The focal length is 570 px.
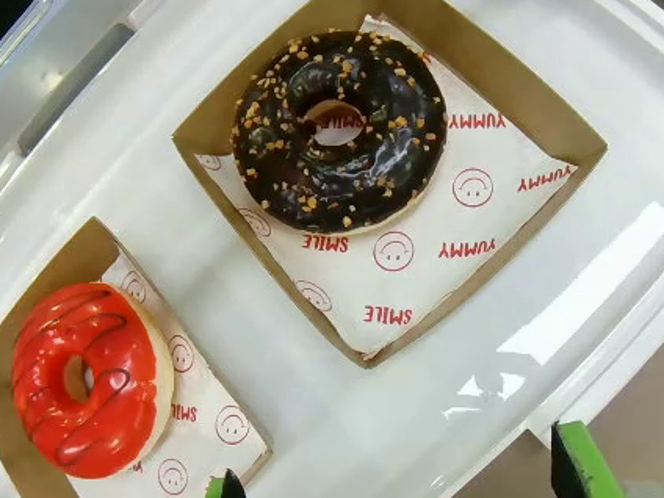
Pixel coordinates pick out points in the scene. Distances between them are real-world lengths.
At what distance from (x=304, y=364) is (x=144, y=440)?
77 mm

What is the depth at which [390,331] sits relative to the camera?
236 mm

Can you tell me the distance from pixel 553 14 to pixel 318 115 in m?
0.129

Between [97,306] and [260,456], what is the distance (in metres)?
0.097

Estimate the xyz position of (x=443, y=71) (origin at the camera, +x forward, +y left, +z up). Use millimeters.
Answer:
(263, -54, 86)

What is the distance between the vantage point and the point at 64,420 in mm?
224

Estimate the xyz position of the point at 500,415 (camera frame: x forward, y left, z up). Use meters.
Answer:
(0.223, -0.071, -0.069)

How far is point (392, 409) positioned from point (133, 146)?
18.2 cm

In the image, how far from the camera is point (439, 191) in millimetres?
247

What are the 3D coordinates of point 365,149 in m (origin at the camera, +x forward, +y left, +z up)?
(0.235, -0.014, 0.042)

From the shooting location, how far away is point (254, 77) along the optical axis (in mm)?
251

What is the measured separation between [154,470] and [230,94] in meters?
0.178

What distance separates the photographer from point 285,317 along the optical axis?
0.245 m

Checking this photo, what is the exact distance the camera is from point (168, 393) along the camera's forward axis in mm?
234

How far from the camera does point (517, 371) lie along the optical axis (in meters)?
0.226

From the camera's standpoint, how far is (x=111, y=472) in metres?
0.223

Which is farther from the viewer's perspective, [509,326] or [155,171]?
[155,171]

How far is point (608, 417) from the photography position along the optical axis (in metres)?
0.224

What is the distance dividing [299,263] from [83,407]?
116 mm
